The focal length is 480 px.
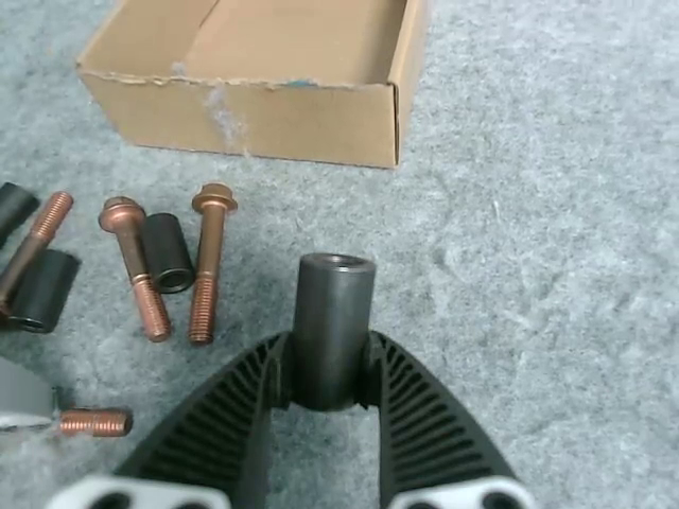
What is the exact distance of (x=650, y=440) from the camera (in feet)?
0.540

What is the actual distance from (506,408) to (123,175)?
0.218 meters

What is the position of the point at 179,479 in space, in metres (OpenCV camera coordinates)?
(-0.027, 0.036, 0.076)

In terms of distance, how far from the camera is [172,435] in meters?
0.083

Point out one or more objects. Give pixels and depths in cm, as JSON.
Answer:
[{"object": "dark sleeve", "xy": [331, 319], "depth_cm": 11.7}, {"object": "short sleeve", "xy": [168, 251], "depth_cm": 20.9}, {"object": "box", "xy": [266, 118], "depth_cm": 21.7}]

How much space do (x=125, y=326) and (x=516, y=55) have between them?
0.247m

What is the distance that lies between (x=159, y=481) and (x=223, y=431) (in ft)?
0.050

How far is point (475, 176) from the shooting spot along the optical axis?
0.756 ft

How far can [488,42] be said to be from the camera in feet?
0.917

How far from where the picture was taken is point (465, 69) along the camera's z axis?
10.63 inches

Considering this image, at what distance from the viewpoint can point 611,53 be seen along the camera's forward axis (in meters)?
0.265

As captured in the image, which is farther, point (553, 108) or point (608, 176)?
point (553, 108)

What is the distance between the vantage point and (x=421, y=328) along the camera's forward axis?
7.62 inches

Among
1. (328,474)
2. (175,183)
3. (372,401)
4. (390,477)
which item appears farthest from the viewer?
(175,183)

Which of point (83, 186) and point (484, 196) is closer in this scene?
point (484, 196)

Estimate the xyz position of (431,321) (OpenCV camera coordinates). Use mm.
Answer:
(32, 27, 195)

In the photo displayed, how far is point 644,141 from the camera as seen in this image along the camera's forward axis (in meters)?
0.231

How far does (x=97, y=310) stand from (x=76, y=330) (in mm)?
11
